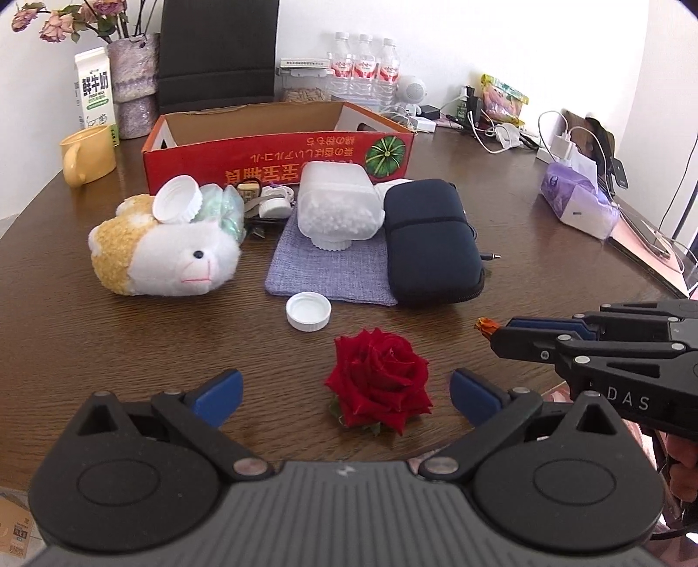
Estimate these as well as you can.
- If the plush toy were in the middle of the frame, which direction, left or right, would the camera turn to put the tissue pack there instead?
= right
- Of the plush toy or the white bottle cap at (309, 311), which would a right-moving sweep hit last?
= the white bottle cap
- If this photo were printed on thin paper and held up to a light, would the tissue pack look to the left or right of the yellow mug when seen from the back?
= left
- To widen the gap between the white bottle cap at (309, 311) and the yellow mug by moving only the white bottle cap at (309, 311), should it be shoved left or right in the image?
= right
